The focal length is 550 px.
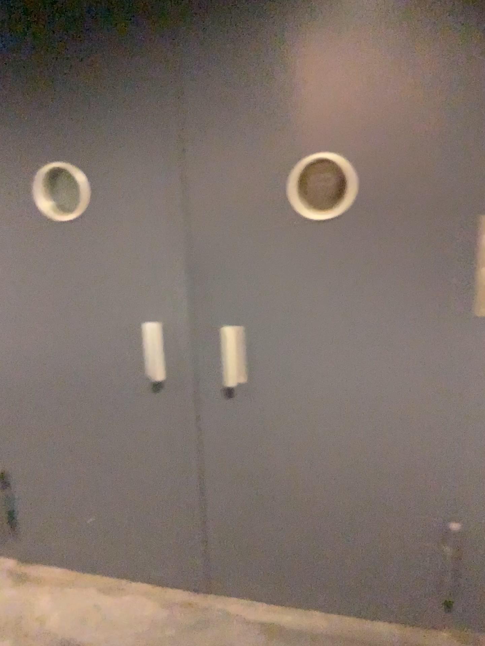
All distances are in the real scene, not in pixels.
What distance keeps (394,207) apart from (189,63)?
757 millimetres

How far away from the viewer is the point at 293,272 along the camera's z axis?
1.75 metres

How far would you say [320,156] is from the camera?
162cm

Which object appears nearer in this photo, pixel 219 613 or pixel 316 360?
pixel 316 360

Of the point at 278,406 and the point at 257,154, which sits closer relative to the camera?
the point at 257,154

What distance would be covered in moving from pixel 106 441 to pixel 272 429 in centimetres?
67

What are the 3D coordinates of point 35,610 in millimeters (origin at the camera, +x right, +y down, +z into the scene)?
(-783, 1121, 2072)

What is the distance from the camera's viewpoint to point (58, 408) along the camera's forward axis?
2.10 metres

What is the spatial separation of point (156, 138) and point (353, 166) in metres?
0.63

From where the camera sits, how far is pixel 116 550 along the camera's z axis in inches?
87.8

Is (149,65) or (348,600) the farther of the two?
(348,600)

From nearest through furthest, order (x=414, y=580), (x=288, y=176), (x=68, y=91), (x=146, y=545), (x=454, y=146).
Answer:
(x=454, y=146) → (x=288, y=176) → (x=68, y=91) → (x=414, y=580) → (x=146, y=545)

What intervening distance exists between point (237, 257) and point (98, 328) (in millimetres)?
594

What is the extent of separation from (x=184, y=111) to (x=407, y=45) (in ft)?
2.20

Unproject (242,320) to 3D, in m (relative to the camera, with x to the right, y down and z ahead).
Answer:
(0.00, 0.02, 1.83)

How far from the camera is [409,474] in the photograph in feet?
5.97

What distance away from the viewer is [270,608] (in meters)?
2.04

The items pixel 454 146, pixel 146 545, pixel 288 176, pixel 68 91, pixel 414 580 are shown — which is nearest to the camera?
pixel 454 146

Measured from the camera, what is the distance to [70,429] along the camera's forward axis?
6.95ft

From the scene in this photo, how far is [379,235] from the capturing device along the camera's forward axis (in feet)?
5.42

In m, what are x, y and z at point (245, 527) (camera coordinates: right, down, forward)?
(0.01, 0.79, 2.05)

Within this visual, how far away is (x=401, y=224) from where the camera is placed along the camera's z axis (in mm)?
1629

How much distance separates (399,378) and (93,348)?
3.57 ft
